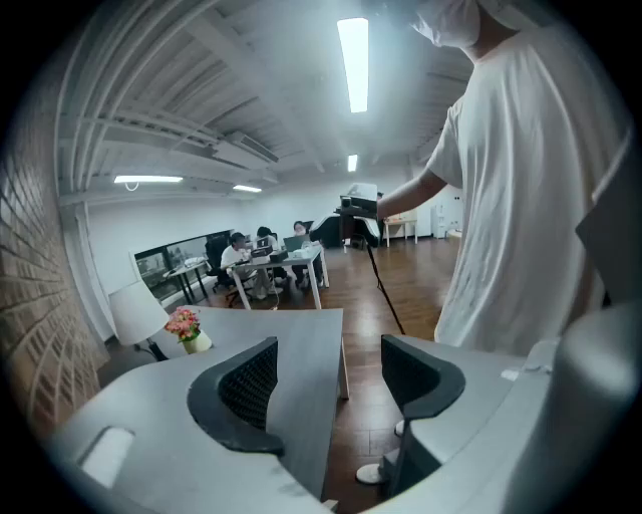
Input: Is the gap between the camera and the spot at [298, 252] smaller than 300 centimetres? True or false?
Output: True
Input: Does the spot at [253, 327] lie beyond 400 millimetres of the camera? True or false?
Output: True
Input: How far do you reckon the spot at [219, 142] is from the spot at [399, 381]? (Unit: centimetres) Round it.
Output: 312 centimetres
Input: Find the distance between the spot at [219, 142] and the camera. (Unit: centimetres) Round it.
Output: 179 centimetres
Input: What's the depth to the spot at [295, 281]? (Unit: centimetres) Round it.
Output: 291 centimetres
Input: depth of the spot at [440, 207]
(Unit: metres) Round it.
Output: 4.06 metres
